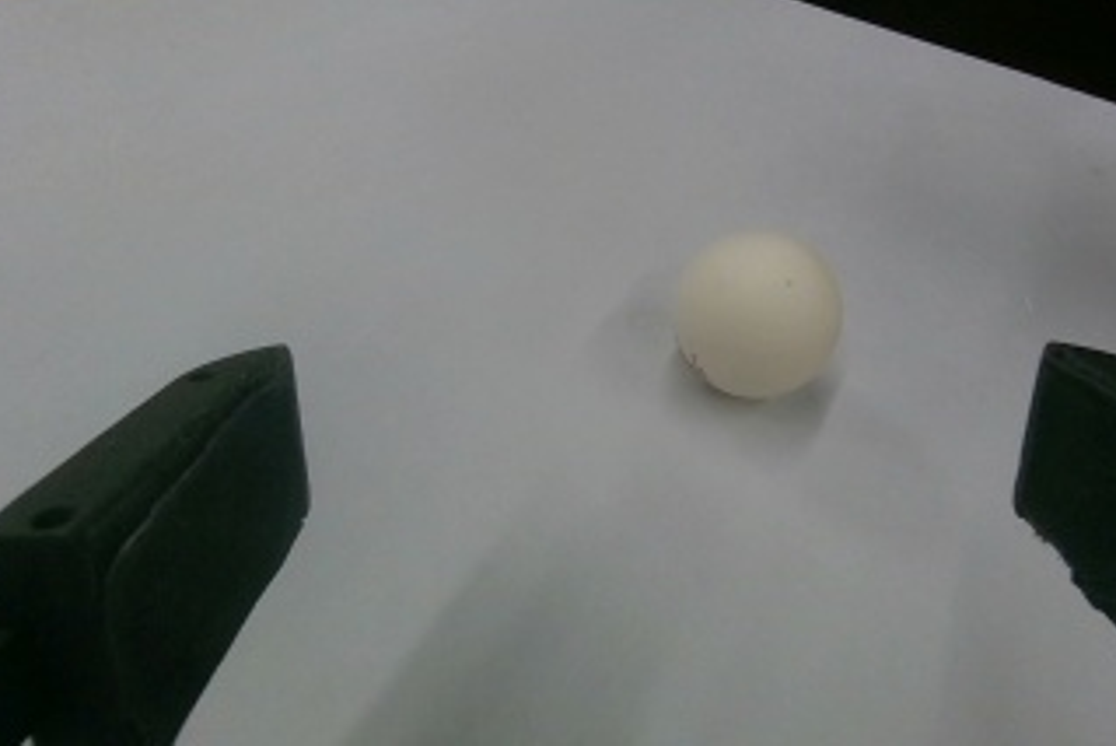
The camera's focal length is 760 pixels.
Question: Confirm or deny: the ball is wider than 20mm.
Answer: yes

